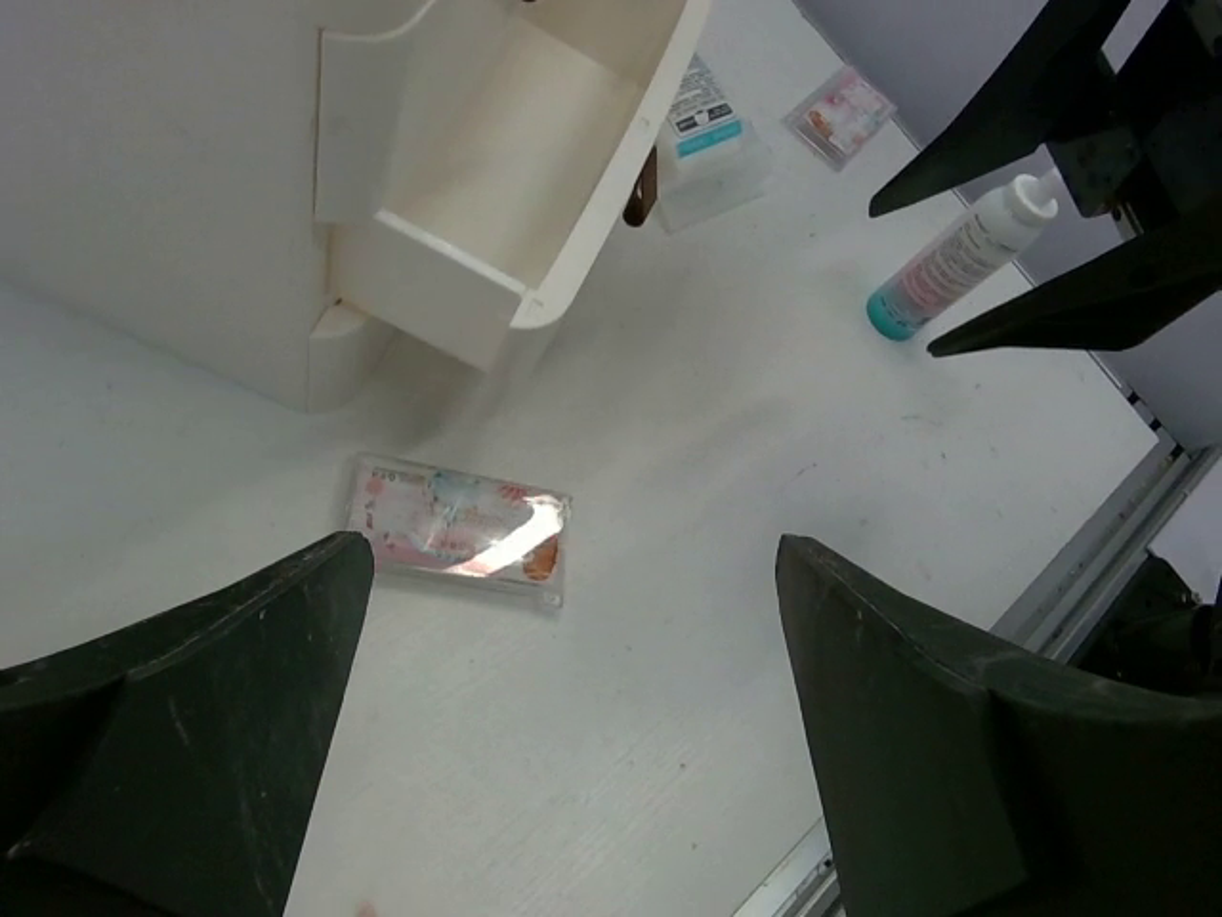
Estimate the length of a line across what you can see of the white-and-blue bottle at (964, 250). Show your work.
Physical size ≈ 4.2 cm
Edges: (946, 229), (987, 277)
Size in pixels = √((987 − 946)² + (277 − 229)²) = 63 px
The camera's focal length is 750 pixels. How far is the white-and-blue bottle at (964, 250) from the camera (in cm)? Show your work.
Distance from the camera = focal length × physical size ÷ size in pixels = 750 × 4.2 ÷ 63 = 50.0 cm
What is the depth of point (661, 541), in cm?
43.4
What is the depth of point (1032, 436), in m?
0.583
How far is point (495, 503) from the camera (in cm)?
39.3
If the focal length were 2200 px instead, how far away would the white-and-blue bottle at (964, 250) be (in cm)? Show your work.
Distance from the camera = focal length × physical size ÷ size in pixels = 2200 × 4.2 ÷ 63 = 146.7 cm
